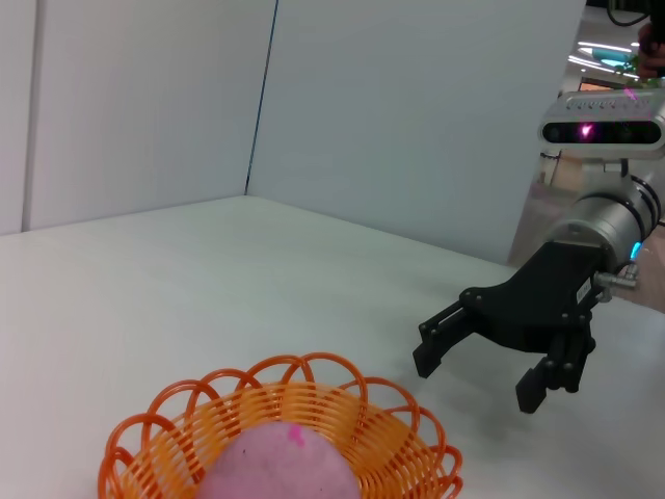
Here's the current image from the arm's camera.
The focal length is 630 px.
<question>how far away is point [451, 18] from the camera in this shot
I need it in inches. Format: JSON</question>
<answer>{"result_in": 30.6}</answer>
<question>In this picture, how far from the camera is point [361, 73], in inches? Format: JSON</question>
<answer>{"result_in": 32.4}</answer>
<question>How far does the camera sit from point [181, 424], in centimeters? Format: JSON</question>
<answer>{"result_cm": 25.9}</answer>
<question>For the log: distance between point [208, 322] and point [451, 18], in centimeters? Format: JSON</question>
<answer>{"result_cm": 52.6}</answer>
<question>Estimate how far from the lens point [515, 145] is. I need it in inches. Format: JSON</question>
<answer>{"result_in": 30.8}</answer>
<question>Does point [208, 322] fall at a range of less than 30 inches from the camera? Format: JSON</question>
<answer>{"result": true}</answer>
